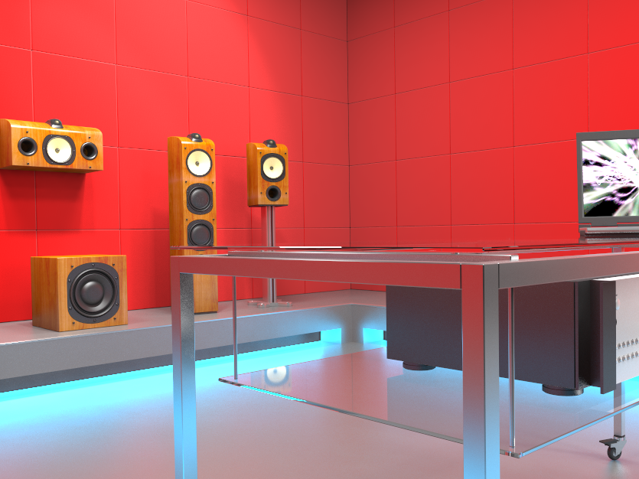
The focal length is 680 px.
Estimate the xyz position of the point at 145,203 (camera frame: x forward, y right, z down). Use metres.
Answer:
(4.27, -1.09, -0.22)

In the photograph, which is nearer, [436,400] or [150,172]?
[436,400]

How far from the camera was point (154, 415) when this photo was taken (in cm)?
267

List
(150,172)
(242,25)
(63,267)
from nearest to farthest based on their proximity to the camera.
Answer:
(63,267) → (150,172) → (242,25)

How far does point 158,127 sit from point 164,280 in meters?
0.98

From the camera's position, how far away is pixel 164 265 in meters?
4.35

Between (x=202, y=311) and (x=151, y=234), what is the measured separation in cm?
70

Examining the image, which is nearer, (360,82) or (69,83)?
(69,83)

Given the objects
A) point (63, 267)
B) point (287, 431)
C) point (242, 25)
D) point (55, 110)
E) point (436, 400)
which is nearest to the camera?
point (436, 400)

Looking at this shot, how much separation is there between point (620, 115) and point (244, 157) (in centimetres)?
243

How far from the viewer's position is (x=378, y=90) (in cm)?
526

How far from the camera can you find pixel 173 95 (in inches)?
174

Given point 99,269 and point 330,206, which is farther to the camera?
point 330,206

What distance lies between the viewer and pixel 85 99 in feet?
13.1

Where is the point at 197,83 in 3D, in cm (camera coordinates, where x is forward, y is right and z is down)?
(453, -81, -104)

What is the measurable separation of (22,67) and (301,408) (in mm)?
2480

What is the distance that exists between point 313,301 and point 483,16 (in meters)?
2.22

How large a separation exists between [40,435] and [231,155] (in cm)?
266

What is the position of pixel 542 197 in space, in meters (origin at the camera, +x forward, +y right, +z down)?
(4.26, 1.40, -0.26)

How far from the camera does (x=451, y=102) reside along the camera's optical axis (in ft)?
15.6

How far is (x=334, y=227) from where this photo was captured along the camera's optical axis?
538cm

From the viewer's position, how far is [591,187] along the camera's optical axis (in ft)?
6.04

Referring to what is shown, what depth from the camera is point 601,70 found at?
3.98 m
